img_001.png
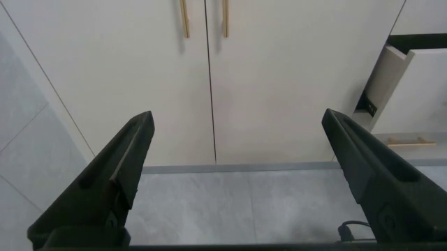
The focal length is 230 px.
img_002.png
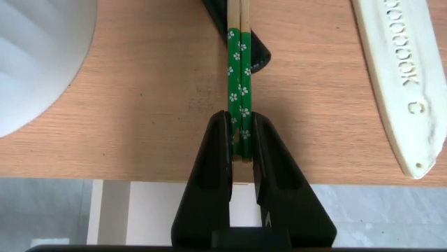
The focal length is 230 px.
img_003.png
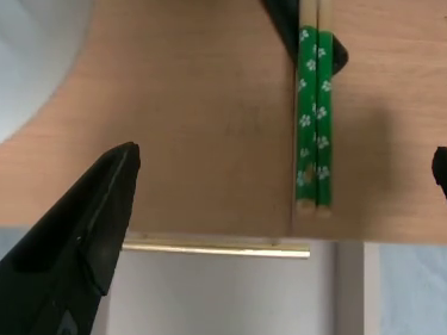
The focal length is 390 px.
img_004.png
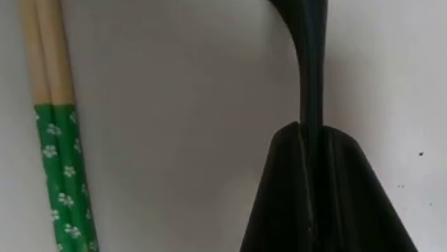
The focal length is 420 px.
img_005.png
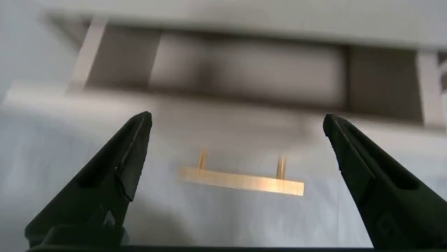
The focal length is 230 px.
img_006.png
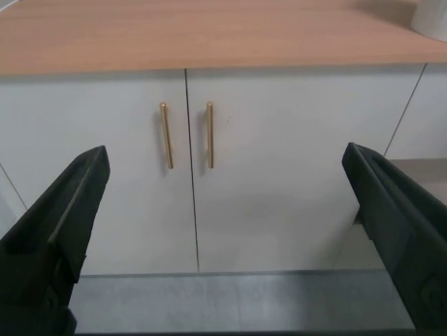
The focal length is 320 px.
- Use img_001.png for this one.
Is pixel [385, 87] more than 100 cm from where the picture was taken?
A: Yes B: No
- B
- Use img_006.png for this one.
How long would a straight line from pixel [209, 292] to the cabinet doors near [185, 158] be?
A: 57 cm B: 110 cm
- A
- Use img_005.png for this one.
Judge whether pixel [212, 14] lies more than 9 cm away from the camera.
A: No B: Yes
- B
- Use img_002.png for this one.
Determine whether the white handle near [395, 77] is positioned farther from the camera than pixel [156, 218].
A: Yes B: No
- B
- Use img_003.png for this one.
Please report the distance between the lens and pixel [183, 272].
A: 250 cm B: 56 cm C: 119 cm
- B
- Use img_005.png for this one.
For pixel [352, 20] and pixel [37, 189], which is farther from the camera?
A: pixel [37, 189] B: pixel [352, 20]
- A
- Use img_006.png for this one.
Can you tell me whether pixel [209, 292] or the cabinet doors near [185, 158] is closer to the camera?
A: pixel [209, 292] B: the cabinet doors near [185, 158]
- B
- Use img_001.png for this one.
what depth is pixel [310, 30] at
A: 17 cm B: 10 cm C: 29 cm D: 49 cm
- D
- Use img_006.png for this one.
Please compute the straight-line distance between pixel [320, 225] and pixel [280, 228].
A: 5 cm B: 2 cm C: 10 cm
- C
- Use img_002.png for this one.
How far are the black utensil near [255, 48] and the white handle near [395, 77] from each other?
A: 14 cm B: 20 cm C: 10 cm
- C
